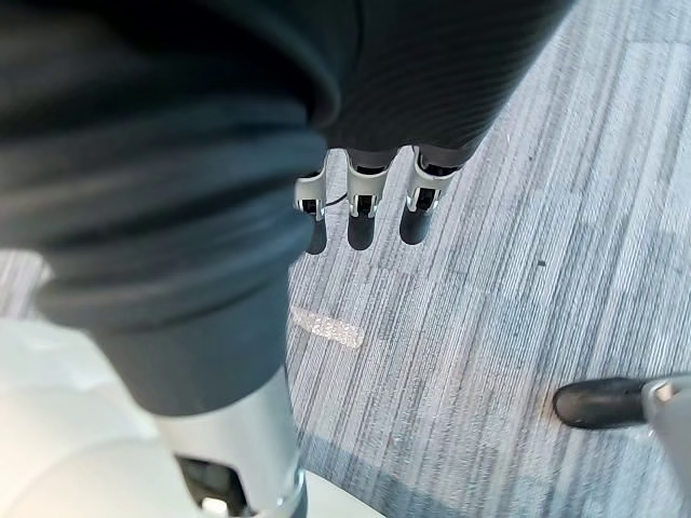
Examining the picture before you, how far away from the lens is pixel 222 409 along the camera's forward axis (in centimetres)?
6.8

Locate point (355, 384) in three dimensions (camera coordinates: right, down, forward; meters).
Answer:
(0.029, 0.200, 0.581)

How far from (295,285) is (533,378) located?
1.434ft

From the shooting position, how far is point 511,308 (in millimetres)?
515

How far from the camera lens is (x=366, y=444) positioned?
0.558m

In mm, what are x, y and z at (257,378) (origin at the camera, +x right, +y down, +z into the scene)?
(-18, 23, 71)

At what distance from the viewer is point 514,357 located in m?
0.505

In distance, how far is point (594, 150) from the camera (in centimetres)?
50.4

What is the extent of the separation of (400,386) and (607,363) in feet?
0.983

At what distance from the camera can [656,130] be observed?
0.479m

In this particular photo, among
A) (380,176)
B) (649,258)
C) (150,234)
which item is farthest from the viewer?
(649,258)

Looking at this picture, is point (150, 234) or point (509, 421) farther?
point (509, 421)

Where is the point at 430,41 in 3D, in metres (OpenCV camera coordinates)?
(0.016, -0.041, 0.057)

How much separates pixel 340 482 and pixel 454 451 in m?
0.202

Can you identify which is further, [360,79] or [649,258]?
[649,258]

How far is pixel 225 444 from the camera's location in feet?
0.233

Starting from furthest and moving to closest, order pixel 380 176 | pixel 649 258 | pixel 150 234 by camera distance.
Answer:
pixel 649 258 → pixel 380 176 → pixel 150 234

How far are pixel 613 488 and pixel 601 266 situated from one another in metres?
0.308

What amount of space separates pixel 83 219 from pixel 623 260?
2.043 feet

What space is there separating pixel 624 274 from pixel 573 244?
0.077 m

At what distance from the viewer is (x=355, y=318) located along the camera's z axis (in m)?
0.600

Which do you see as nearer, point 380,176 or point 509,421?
point 380,176

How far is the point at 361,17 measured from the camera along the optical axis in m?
0.052
